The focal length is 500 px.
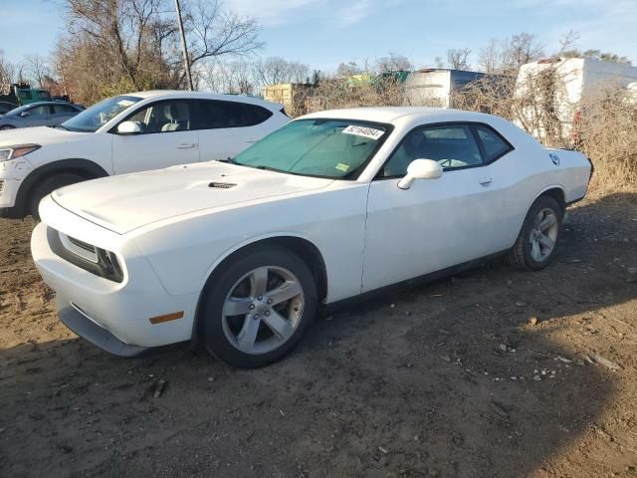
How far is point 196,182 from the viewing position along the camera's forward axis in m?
3.45

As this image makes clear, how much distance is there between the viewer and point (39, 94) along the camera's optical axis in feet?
102

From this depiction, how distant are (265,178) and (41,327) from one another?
193 cm

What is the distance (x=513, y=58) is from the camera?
34.5 ft

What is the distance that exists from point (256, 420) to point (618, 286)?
12.0 ft

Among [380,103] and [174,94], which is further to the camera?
[380,103]

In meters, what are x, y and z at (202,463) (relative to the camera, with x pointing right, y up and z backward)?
(-0.53, -1.03, -2.29)

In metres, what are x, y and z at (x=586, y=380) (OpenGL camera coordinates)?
(1.62, -0.86, -3.01)

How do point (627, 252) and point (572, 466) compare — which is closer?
point (572, 466)

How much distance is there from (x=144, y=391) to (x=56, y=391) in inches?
19.4

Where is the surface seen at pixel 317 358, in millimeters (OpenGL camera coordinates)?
(-10, -765, -3205)

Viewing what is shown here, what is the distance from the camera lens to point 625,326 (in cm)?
374

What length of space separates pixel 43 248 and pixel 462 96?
8.93 m

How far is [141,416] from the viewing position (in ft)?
8.55

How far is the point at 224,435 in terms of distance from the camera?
247cm

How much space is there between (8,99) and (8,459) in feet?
111

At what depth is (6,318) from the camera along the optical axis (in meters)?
3.70

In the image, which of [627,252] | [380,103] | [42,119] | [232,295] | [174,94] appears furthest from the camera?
[42,119]

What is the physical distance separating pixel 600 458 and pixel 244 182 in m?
2.55

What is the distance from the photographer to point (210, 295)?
108 inches

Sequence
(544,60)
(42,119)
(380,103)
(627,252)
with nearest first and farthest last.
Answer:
(627,252) < (544,60) < (380,103) < (42,119)

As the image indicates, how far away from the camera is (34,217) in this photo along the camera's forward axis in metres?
5.52

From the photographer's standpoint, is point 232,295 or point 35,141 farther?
point 35,141
